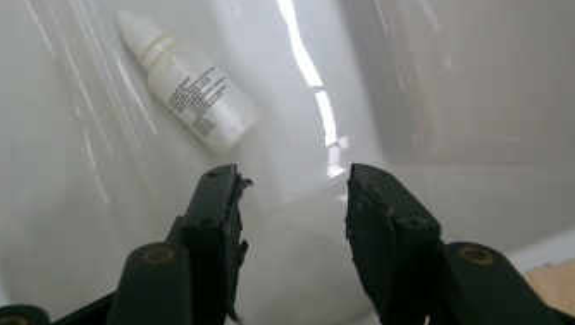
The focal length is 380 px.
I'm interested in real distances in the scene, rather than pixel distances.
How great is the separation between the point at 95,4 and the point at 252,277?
0.168 metres

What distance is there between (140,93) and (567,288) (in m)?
0.285

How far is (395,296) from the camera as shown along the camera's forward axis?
7.8cm

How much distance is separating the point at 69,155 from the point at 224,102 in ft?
0.280

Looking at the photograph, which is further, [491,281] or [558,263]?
[558,263]

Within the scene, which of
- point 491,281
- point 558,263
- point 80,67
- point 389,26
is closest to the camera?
point 491,281

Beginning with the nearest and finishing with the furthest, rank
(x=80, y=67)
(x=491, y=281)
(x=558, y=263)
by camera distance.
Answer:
(x=491, y=281) < (x=558, y=263) < (x=80, y=67)

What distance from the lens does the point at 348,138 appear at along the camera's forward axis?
214 millimetres

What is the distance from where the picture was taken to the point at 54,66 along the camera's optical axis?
0.186 m

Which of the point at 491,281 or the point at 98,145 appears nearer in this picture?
the point at 491,281

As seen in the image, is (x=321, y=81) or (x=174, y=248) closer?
(x=174, y=248)

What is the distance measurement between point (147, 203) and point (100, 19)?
9.9cm

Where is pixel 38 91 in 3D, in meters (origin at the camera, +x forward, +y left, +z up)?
(0.183, 0.127, 0.036)

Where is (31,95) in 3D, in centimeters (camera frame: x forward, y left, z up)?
(18.1, 12.9, 3.4)

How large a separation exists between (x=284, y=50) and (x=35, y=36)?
0.128m

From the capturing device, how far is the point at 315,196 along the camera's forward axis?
0.699 ft

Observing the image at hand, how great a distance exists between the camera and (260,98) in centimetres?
20.5

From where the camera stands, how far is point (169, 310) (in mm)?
56

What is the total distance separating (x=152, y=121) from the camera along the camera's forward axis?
0.196 metres

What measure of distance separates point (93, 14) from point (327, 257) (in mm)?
181

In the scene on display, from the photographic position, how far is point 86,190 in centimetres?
19.1

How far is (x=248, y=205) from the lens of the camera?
0.680 ft

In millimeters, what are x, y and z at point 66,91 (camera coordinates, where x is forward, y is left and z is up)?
(187, 115, 37)
